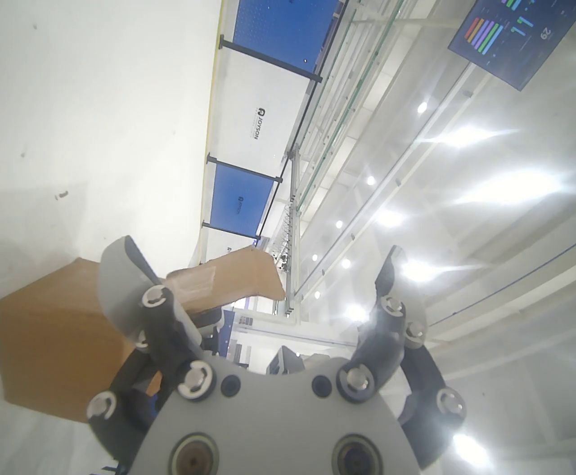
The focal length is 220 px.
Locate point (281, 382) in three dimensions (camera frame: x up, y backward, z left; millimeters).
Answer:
(-41, -61, -1)

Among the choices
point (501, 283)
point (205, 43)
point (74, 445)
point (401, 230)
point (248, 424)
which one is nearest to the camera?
point (248, 424)

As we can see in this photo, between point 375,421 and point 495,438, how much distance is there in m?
6.447

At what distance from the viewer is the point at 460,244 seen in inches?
161.61

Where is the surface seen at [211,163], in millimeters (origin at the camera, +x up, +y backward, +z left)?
(1166, -3347, 1063)

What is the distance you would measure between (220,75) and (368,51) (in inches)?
152.29

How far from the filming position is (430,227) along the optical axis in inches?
174.91

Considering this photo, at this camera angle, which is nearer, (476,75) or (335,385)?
(335,385)

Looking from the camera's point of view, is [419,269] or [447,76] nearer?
[447,76]

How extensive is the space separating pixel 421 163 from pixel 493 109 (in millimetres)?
1372

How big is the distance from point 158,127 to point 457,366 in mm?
6472

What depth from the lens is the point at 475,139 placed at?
347.8 centimetres

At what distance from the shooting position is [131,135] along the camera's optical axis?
211 mm

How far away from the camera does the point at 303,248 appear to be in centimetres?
730.1

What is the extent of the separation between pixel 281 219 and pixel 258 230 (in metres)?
2.687

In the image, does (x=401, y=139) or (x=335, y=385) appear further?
(x=401, y=139)

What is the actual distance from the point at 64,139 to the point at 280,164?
3323 millimetres

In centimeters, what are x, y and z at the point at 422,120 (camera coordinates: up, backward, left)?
(224.7, -399.8, -274.7)

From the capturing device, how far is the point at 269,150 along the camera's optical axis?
10.312 feet

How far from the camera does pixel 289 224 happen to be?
6.907m

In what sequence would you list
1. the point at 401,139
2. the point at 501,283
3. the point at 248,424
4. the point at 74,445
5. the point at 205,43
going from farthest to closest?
the point at 401,139
the point at 501,283
the point at 205,43
the point at 74,445
the point at 248,424

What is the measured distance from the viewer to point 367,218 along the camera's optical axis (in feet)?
17.581

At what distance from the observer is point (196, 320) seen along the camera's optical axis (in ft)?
0.905
